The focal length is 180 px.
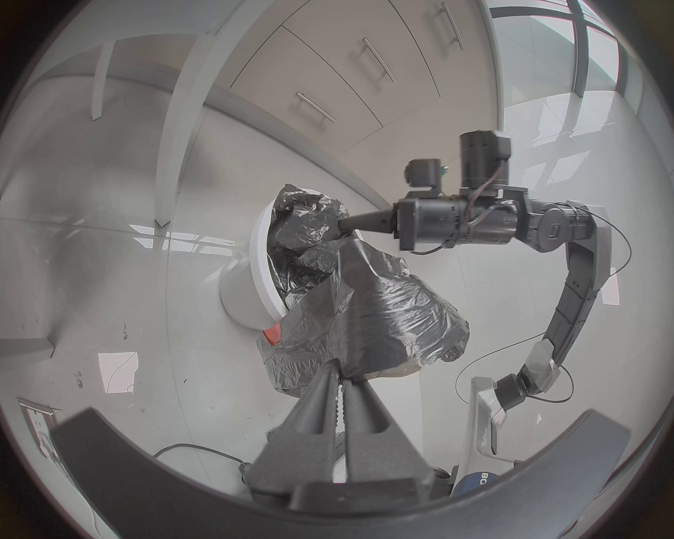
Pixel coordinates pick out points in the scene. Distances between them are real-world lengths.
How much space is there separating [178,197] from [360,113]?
1.868 ft

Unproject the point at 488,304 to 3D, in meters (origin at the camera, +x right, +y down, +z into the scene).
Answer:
(0.880, 0.201, 0.852)

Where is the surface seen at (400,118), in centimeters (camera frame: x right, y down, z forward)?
(21.4, -51.6, 48.6)

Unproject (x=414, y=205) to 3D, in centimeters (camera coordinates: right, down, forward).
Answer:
(7.1, -5.9, 15.4)

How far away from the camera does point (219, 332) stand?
31.6 centimetres

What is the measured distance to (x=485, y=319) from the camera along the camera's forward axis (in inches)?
33.55

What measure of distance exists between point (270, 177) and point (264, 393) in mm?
606

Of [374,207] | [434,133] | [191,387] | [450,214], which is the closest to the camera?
[450,214]

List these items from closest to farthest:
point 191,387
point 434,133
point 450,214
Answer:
point 450,214
point 191,387
point 434,133

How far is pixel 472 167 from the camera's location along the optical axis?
0.15m

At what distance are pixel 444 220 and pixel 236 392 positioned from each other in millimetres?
462

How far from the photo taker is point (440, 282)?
105.9cm

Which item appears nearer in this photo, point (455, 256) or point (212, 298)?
point (212, 298)

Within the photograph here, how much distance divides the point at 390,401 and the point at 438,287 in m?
0.73

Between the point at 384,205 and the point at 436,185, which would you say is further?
the point at 384,205

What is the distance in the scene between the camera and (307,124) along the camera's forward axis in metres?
0.49

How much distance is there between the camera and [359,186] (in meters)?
0.93

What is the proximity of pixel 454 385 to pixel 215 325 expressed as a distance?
1.28 metres

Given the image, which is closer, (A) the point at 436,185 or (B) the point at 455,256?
(A) the point at 436,185

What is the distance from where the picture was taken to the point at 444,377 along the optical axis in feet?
3.06

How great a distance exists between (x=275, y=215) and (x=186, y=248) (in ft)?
0.85

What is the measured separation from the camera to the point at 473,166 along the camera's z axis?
0.15 meters

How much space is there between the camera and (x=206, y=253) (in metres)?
0.33
